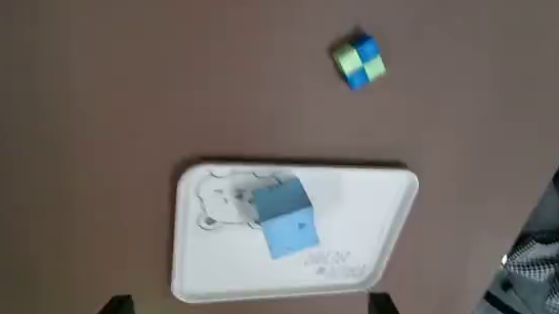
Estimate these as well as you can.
Q1. Still short of the blue block at (x=282, y=214) after the jaws advance 120 mm straight ahead? (yes/no)
A1. Yes.

Q2. The blue block at (x=282, y=214) right of the gripper? (yes/no)
A2. Yes.

